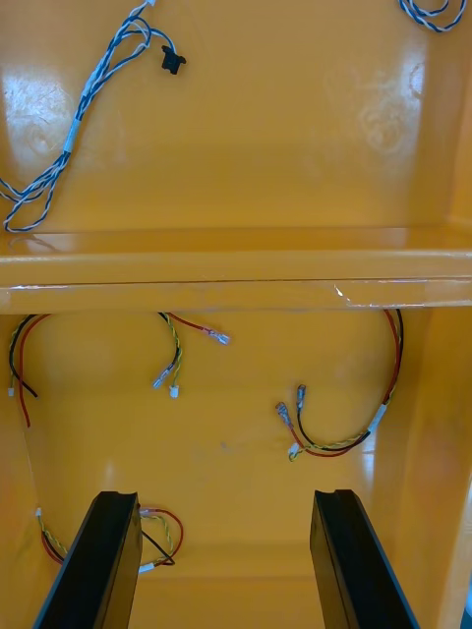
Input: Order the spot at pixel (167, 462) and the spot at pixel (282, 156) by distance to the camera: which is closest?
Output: the spot at pixel (282, 156)
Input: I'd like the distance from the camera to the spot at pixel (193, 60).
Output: 21.9 cm
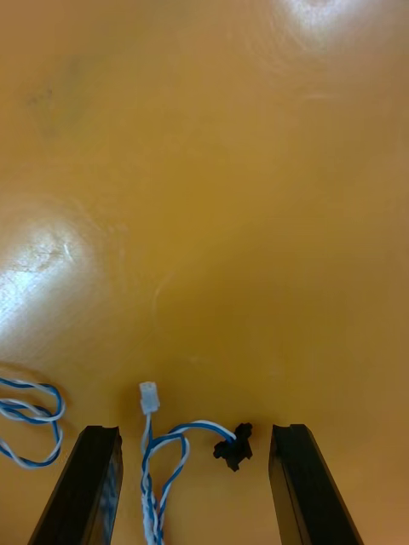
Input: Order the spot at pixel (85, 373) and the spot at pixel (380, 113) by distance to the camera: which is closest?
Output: the spot at pixel (380, 113)
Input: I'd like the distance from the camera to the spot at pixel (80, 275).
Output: 9.6 cm
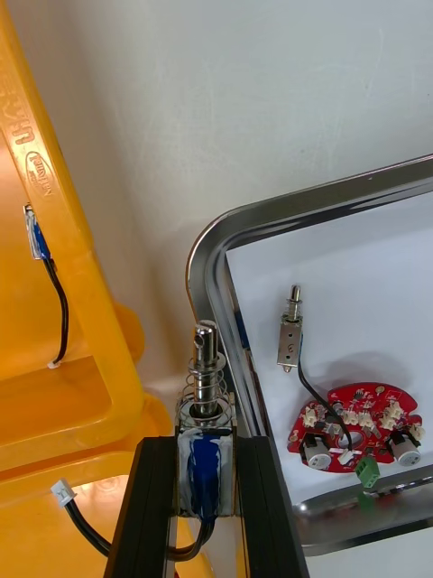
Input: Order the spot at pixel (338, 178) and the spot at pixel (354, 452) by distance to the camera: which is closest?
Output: the spot at pixel (338, 178)
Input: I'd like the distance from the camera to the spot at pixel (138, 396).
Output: 16.8 cm
